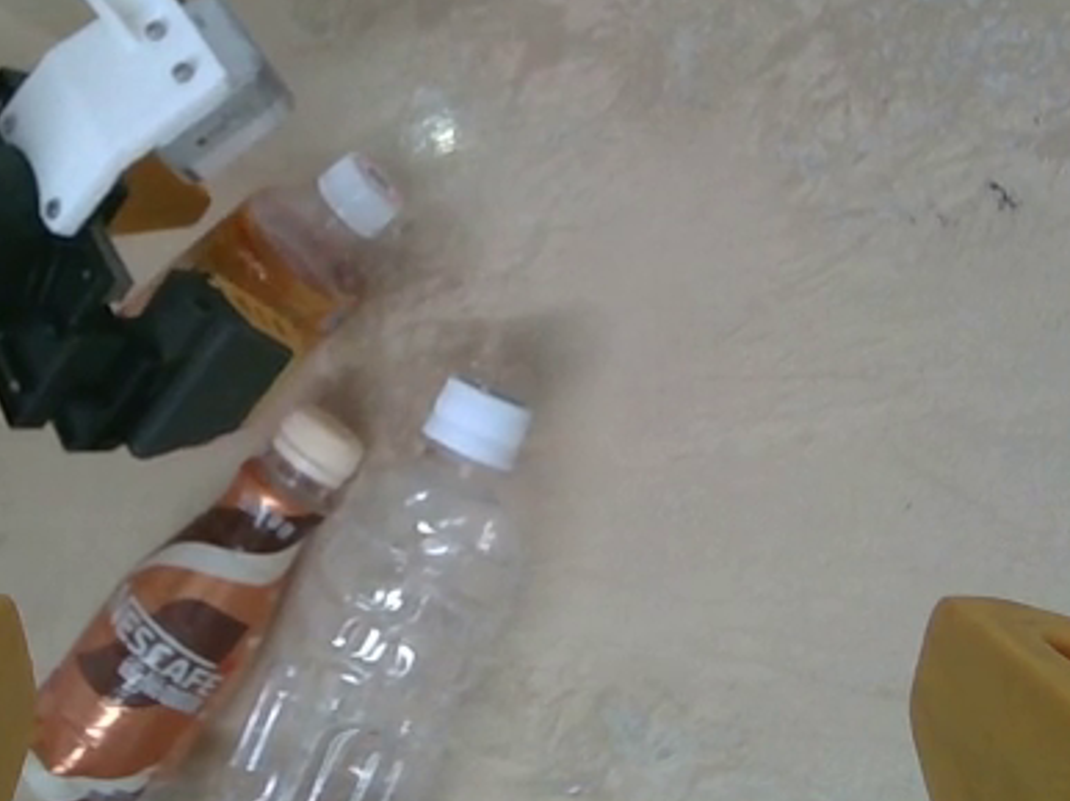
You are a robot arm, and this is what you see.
Input: Placing ten identical items end to end, which would make the shorter row: ten of the bottle at (123, 705) or the white cap at (479, 426)?
Options: the bottle | the white cap
Output: the white cap
Input: Is it a mistake to try to cover the white cap at (479, 426) with a cloth cut exactly to the outline of the bottle at (123, 705)?
Options: yes | no
Output: no
Input: Which way should the bottle at (123, 705) slide to reach the nearer side edge of the photo, left or right?
Options: right | left
Output: left
Input: If every pixel's x is replaced by image width minus x, does the white cap at (479, 426) then sit to the right or left of the bottle at (123, 705)?
Options: left | right
Output: left
